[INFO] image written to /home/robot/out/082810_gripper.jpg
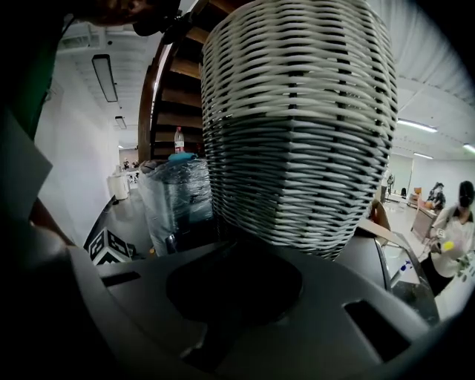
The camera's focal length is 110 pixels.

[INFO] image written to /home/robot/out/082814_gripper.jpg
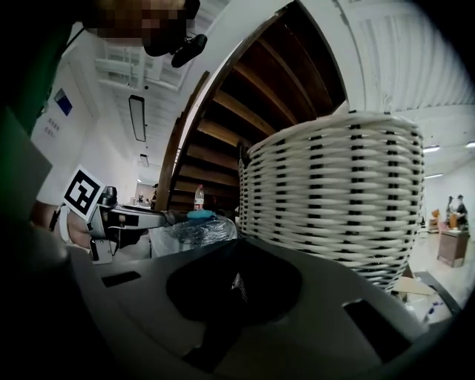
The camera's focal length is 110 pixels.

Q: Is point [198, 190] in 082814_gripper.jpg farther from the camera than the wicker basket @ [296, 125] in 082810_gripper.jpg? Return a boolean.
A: True
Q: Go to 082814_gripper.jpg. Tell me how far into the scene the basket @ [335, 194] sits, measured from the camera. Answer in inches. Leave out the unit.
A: 3.2
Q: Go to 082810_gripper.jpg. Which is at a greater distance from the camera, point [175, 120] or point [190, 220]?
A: point [175, 120]
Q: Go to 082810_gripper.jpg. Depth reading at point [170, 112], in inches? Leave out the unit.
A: 37.6
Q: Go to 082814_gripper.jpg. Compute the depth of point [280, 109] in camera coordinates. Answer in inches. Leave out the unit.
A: 36.5
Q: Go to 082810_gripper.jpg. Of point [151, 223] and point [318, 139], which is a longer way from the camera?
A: point [151, 223]
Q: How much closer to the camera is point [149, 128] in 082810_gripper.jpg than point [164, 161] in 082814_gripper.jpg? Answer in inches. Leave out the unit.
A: 11.3
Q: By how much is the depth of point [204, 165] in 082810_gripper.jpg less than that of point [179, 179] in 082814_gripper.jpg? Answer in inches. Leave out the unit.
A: 25.1
